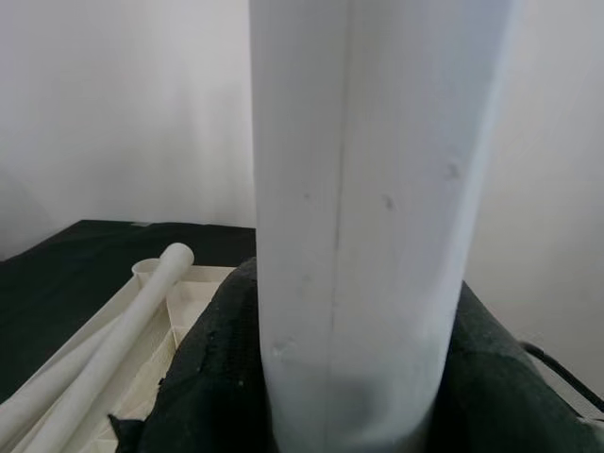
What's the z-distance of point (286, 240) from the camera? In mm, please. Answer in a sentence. That's 64 mm.
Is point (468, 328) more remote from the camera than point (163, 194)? No
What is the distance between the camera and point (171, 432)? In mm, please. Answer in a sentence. It's 54 mm away.
